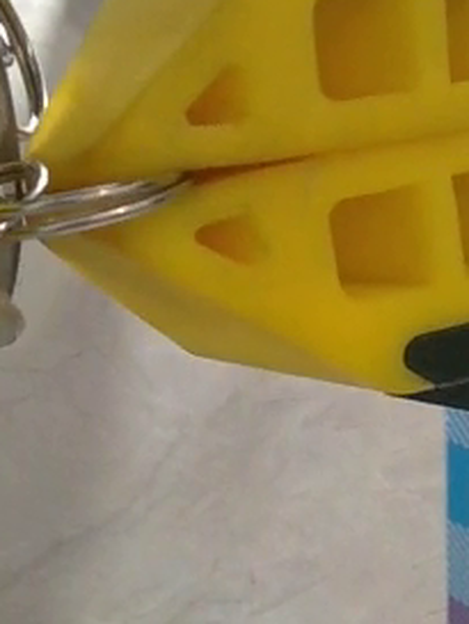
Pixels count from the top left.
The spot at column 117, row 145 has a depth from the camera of 77 mm.
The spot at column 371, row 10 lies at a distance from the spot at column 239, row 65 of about 15 mm.
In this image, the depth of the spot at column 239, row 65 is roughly 78 mm.
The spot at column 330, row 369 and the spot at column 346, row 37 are 32 mm apart.
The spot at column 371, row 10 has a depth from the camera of 83 mm.
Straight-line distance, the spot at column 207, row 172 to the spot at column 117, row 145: 9 mm.
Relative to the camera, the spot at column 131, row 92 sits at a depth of 78 mm.
